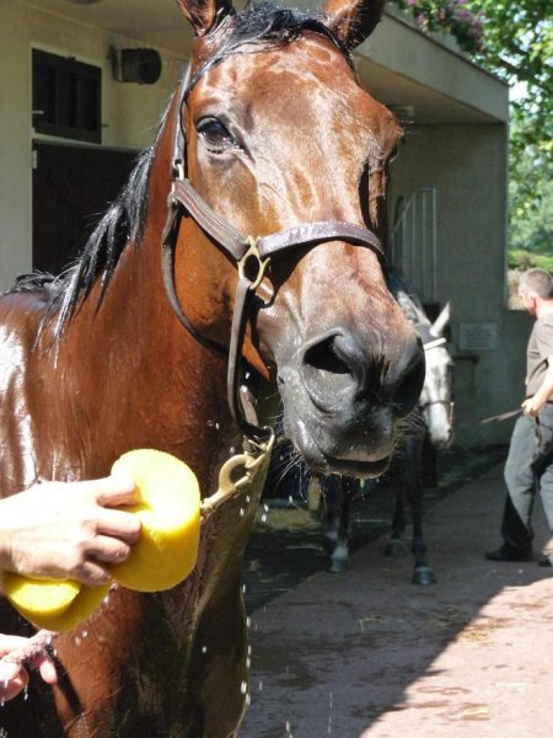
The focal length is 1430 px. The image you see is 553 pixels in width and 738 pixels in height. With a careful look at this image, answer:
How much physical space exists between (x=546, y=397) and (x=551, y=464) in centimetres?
80

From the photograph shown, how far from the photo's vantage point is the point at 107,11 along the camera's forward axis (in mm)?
9836

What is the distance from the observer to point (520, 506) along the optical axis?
10.8m

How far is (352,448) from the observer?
2.69 meters

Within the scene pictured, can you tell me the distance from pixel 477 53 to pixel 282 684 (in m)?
11.2

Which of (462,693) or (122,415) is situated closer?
(122,415)

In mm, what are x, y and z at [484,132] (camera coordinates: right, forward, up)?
(2561, 17578, 2909)

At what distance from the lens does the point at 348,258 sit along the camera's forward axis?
9.21ft

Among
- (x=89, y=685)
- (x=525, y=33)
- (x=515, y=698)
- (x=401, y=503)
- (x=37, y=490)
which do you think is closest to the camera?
(x=37, y=490)

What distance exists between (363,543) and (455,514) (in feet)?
6.24

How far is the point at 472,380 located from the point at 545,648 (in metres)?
9.28

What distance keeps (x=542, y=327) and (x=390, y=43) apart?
3.62m

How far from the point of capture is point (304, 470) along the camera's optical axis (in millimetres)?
3223

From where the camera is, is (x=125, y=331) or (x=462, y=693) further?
(x=462, y=693)

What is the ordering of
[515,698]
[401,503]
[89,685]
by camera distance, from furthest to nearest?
[401,503] → [515,698] → [89,685]

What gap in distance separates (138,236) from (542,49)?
45.4ft

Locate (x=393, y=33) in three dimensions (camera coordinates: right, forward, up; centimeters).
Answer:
(107, 1302, 305)

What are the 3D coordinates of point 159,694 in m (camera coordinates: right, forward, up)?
(-0.26, 3.16, -0.72)

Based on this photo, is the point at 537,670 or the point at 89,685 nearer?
the point at 89,685

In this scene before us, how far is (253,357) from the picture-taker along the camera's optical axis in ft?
9.94

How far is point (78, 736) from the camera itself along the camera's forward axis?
310cm

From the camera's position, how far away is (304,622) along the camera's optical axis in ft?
29.1

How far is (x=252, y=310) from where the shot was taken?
2.96m
